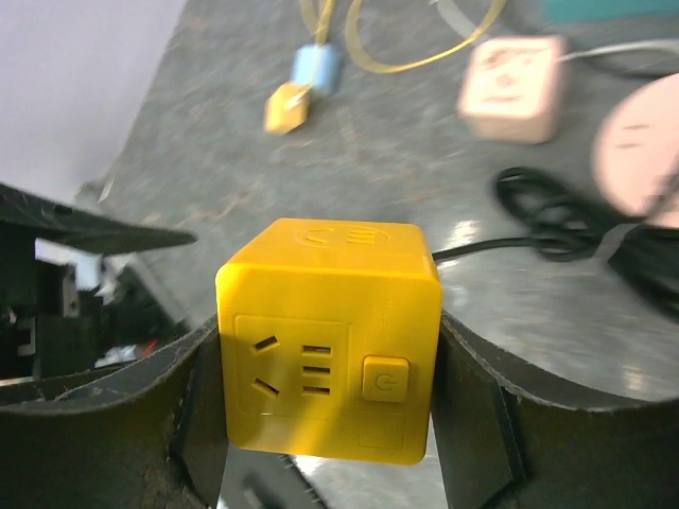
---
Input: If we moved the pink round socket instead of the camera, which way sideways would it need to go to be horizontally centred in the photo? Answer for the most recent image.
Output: left
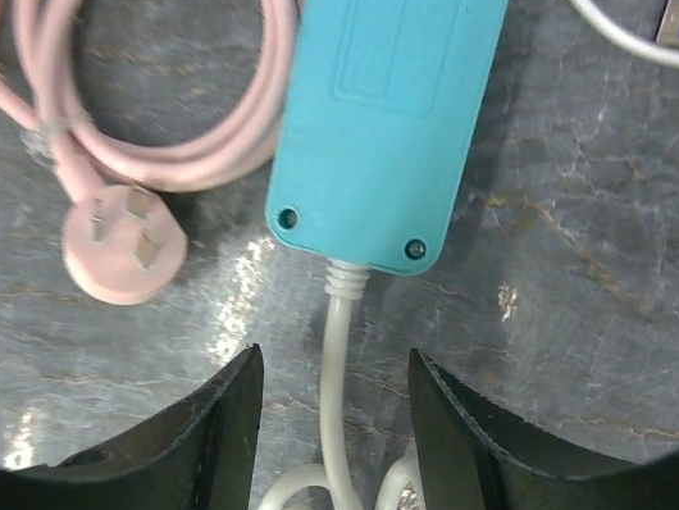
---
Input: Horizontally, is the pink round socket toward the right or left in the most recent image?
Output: left
